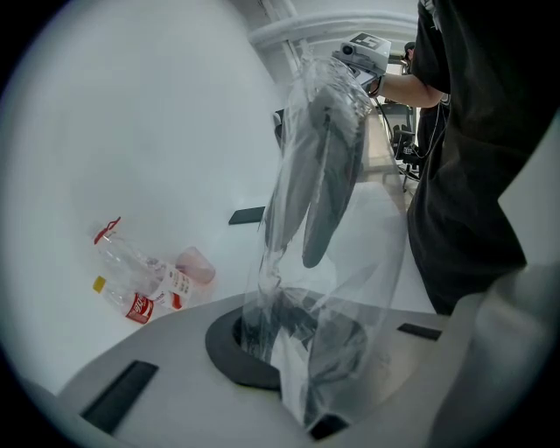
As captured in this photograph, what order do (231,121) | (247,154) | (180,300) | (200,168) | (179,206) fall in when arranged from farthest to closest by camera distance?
(247,154)
(231,121)
(200,168)
(179,206)
(180,300)

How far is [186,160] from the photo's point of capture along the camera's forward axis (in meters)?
0.34

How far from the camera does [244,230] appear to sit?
0.47m

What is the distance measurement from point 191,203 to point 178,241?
0.12 meters

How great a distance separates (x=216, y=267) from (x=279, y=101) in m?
1.96

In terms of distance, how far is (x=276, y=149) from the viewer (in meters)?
1.15

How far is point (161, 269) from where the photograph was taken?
0.725 feet

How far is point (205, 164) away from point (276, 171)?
0.74 meters

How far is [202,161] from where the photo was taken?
1.311 ft

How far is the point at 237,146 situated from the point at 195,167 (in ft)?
0.98

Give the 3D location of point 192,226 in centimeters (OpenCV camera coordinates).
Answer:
(-26.7, 1.2, 36.1)

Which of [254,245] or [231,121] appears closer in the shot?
[254,245]

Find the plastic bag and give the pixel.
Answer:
(350,281)

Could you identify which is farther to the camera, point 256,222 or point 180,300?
point 256,222

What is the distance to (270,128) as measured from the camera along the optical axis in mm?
1043

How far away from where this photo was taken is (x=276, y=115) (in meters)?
1.13

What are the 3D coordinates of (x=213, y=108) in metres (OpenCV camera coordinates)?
(-0.284, -0.478, 0.420)

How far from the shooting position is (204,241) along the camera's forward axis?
40.0 cm
